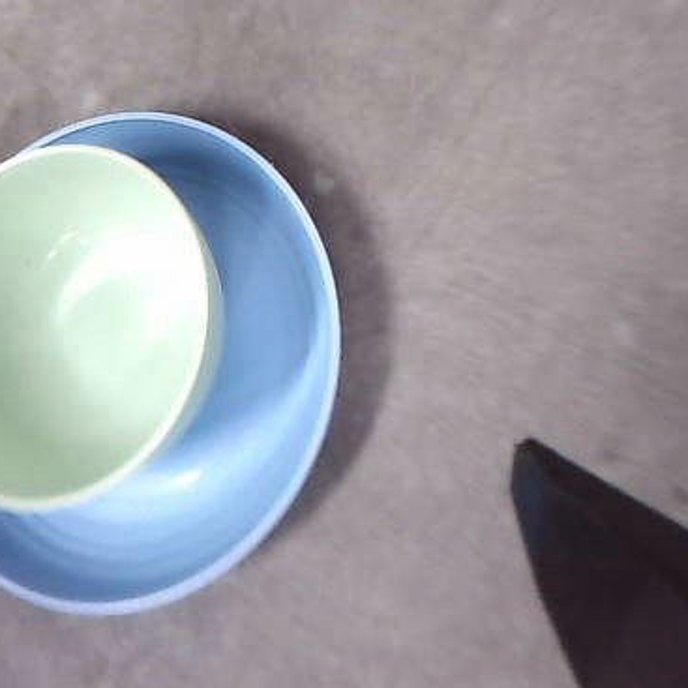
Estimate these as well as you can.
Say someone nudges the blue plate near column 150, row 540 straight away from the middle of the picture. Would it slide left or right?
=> Left
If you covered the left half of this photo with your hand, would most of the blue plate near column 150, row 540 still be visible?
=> No
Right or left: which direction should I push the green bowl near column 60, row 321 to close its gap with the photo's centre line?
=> Right
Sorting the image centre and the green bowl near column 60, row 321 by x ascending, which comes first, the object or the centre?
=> The object
